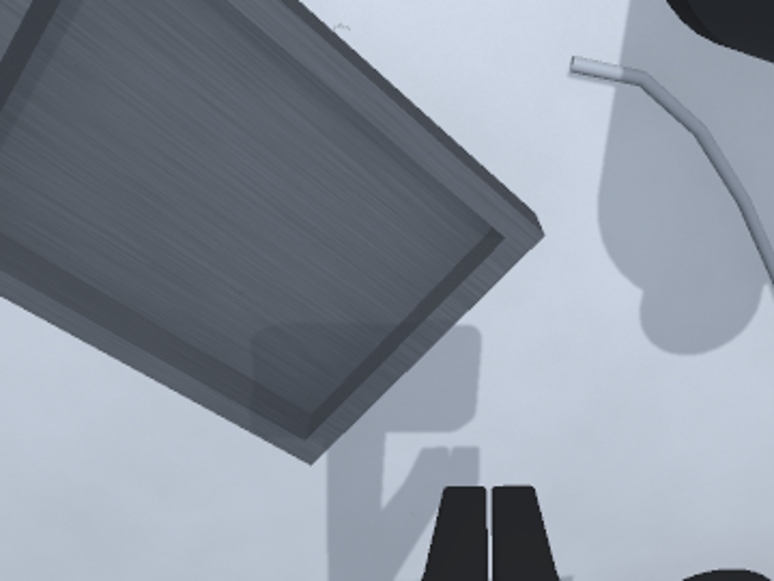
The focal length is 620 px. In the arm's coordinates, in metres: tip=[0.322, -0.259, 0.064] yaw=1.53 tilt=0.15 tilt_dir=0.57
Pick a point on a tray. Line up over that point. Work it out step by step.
Tray: at (194, 164)
Spot straight below the gripper: (467, 330)
Gap right in the image ≈ -0.064 m
Gap up in the image ≈ 0.052 m
Image right, in the arm's axes = (cos(yaw), sin(yaw)) = (cos(1.53), sin(1.53)) = (0.041, 0.999)
Image up, in the arm's axes = (-sin(yaw), cos(yaw)) = (-0.999, 0.041)
Move = gap right × image right + gap up × image up = -0.064 × (0.041, 0.999) + 0.052 × (-0.999, 0.041) = (-0.055, -0.062) m
New position = tip + move = (0.322, -0.259) + (-0.055, -0.062) = (0.267, -0.321) m
Distance to move = √((-0.055)² + (-0.062)²) = 0.083 m
Lined up already (within 0.02 m)? 0.083 ≥ 0.02, so no
